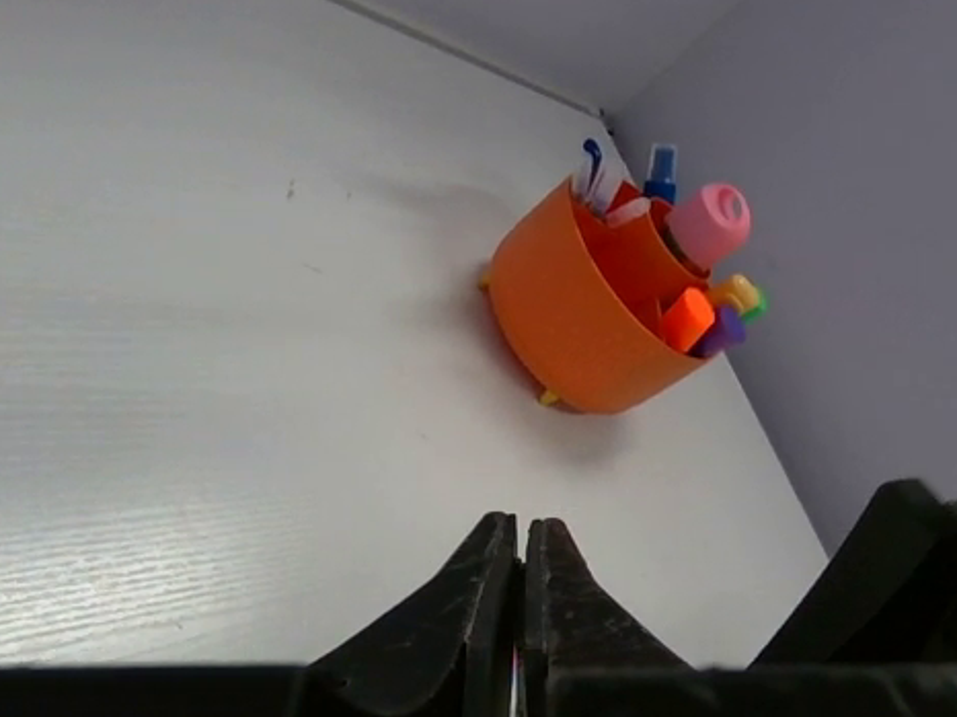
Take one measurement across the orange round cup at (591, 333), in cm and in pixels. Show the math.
True size ≈ 13.3 cm
Edge pixels: (513, 231), (642, 399)
Size in the image = √((642 − 513)² + (399 − 231)²) = 212 px
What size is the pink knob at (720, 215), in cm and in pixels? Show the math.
True size ≈ 4.9 cm
Edge pixels: (679, 248), (744, 197)
Size in the image = √((744 − 679)² + (248 − 197)²) = 83 px
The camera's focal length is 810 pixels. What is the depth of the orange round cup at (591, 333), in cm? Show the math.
Depth = focal length × true size ÷ size in the image = 810 × 13.3 ÷ 212 = 50.8 cm
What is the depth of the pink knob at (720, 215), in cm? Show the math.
Depth = focal length × true size ÷ size in the image = 810 × 4.9 ÷ 83 = 47.8 cm
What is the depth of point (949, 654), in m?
0.182
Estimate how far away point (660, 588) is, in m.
0.520
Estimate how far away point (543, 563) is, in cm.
11.5
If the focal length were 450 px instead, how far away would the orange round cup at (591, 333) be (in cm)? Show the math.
Depth = focal length × true size ÷ size in the image = 450 × 13.3 ÷ 212 = 28.2 cm
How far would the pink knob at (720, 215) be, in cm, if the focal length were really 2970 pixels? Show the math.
Depth = focal length × true size ÷ size in the image = 2970 × 4.9 ÷ 83 = 175.3 cm
